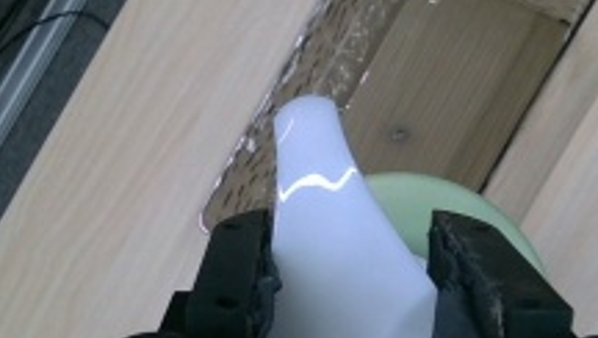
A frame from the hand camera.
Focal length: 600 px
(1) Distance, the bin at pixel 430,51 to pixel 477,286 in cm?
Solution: 39.9 centimeters
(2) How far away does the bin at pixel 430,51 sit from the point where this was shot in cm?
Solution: 46.4 centimeters
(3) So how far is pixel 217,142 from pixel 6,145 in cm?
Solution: 97.3 centimeters
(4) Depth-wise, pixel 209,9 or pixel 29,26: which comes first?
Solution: pixel 209,9
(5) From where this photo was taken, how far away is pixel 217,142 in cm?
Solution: 49.6 centimeters
